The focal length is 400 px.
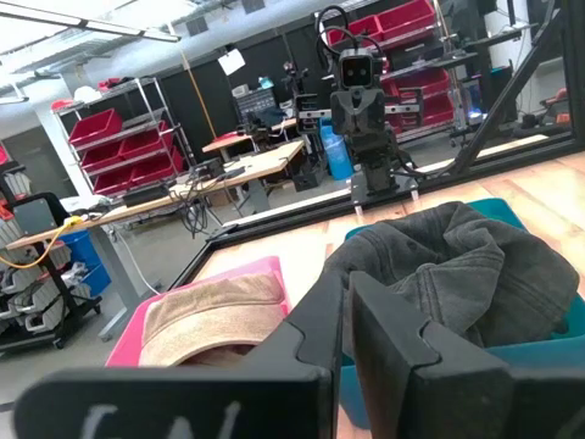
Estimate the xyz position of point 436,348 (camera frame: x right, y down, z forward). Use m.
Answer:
(0.023, 0.021, 0.063)

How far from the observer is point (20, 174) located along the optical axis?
289.2 centimetres

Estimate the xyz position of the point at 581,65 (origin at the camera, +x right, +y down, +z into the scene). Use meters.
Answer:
(0.472, -0.251, 0.617)

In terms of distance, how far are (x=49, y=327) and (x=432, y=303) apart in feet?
10.750

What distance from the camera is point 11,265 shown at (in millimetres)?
2551

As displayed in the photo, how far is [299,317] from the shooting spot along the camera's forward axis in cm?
7.5

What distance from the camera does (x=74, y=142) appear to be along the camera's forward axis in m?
4.402

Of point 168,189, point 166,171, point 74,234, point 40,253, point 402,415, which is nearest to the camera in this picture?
point 402,415

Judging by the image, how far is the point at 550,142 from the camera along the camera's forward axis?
71.2 cm

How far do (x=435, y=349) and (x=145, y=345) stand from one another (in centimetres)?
38.0

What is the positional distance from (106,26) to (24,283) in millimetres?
2810

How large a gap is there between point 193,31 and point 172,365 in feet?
15.855

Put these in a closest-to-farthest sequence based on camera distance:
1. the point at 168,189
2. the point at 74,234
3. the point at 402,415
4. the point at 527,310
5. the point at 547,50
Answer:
the point at 402,415
the point at 527,310
the point at 547,50
the point at 168,189
the point at 74,234

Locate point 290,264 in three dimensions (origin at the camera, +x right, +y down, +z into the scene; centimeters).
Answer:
(-0.2, 7.2, 64.2)

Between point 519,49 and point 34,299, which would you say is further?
point 519,49

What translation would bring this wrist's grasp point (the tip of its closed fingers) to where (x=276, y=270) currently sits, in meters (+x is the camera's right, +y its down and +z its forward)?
(-0.035, 0.043, 0.383)

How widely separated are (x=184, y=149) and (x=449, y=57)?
2.901 meters

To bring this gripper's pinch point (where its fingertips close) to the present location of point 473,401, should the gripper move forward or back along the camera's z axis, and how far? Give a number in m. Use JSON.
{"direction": "back", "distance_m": 0.067}

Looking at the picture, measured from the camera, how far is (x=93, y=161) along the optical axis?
444.3 centimetres

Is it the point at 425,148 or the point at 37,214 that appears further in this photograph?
the point at 425,148

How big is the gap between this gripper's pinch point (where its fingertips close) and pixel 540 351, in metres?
0.200

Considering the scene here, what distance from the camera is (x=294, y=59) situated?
4.256m

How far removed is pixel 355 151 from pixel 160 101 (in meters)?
4.297

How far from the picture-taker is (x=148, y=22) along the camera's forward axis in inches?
174.68

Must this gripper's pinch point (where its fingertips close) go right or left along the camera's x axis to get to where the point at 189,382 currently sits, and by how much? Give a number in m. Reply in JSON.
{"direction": "left", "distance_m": 0.024}

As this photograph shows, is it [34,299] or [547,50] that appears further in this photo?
[34,299]

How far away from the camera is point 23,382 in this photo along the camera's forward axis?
2.654m
